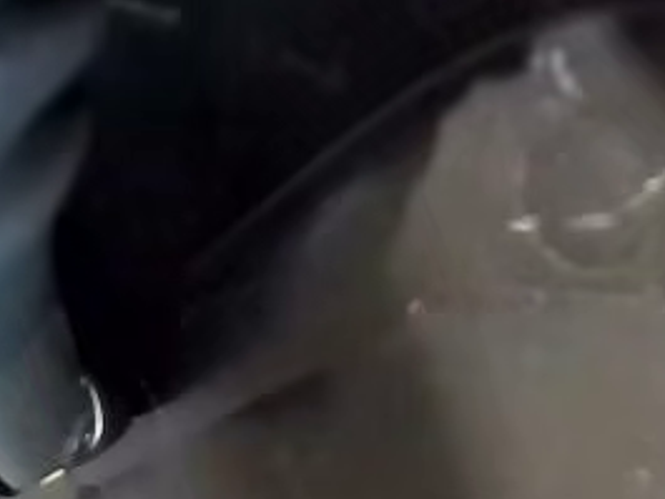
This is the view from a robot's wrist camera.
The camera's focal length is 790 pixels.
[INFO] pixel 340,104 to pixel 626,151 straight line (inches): 1.4
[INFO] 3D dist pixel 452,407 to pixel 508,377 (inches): 0.3
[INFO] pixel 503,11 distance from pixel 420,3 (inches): 0.4
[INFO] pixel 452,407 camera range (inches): 3.8
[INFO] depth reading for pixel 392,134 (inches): 4.2
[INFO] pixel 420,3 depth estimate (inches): 4.1
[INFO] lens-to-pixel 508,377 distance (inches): 3.7
